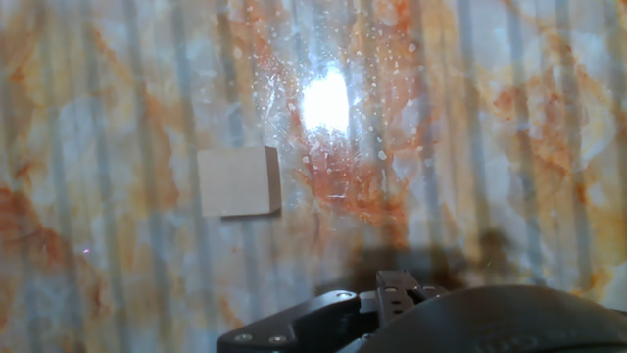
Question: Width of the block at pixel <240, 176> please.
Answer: 7.3cm

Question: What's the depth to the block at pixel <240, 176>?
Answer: 37.2cm

